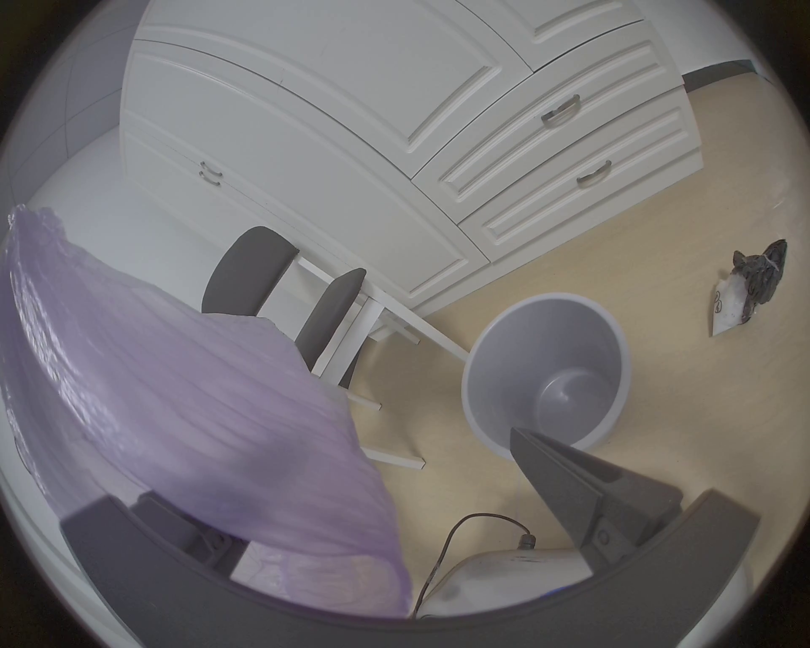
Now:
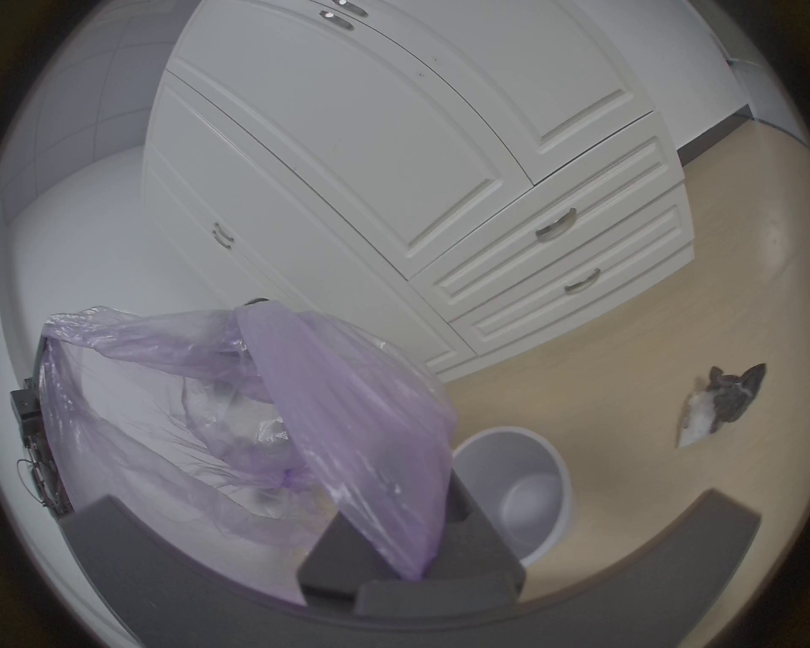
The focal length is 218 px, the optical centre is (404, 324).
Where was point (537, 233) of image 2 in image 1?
[542, 118]
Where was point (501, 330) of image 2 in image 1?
[514, 230]
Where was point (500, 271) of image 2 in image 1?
[508, 161]
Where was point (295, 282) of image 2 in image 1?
[291, 203]
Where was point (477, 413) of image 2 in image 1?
hidden
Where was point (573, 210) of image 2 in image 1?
[577, 97]
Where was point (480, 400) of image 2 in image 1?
[496, 308]
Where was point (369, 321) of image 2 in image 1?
[373, 234]
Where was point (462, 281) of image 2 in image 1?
[468, 174]
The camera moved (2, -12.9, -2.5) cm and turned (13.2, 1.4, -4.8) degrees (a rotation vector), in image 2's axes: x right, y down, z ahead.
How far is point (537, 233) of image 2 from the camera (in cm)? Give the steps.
In image 1: (542, 118)
Lens distortion: too large to triangulate
Estimated depth ≈ 43.7 cm
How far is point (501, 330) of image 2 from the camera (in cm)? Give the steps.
In image 1: (514, 230)
Lens distortion: too large to triangulate
Estimated depth ≈ 65.1 cm
